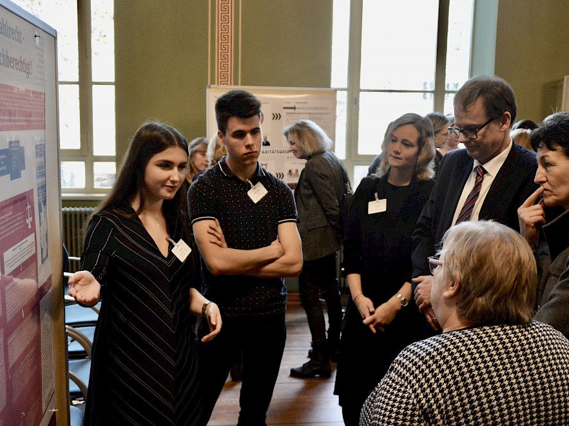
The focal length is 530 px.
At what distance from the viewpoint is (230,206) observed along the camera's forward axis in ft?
6.68

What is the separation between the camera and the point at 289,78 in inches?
203

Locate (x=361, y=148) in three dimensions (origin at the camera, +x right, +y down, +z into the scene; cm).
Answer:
(85, -70, 576)

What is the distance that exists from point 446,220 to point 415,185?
35 cm

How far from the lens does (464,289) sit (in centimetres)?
114

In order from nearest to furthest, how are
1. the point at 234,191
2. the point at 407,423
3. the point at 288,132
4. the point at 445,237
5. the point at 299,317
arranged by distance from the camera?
the point at 407,423 → the point at 445,237 → the point at 234,191 → the point at 288,132 → the point at 299,317

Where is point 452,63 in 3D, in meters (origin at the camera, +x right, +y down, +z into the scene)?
(1.85, -1.65, 5.78)

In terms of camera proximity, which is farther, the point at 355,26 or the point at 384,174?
the point at 355,26

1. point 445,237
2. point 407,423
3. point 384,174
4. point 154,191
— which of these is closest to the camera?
point 407,423

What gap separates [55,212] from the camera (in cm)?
141

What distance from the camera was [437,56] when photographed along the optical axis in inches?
225

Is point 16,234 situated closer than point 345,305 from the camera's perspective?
Yes

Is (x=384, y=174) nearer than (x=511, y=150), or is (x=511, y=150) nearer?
(x=511, y=150)

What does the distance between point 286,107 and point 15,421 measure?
410cm

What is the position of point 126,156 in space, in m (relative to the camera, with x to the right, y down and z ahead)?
(-0.53, -0.19, 1.76)

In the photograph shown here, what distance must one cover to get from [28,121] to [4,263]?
0.33 metres

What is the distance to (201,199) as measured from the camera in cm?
203

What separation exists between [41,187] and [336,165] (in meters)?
2.66

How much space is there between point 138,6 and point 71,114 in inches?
52.5

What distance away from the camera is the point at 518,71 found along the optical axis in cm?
538

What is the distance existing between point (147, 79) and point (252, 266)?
3616 millimetres

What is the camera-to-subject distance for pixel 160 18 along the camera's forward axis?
4994 millimetres

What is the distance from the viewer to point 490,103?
1870mm
